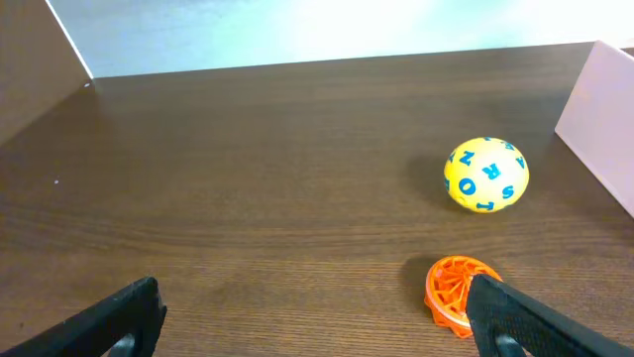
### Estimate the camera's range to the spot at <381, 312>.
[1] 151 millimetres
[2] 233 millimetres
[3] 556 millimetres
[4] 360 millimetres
[2]

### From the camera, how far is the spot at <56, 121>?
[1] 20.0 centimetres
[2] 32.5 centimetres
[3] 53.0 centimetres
[3]

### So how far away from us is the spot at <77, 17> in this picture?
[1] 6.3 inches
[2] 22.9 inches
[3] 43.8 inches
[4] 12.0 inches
[2]

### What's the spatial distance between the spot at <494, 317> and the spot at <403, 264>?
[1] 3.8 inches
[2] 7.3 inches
[2]

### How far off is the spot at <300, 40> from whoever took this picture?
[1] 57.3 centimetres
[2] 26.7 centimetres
[1]

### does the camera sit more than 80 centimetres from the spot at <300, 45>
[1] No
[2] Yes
[1]

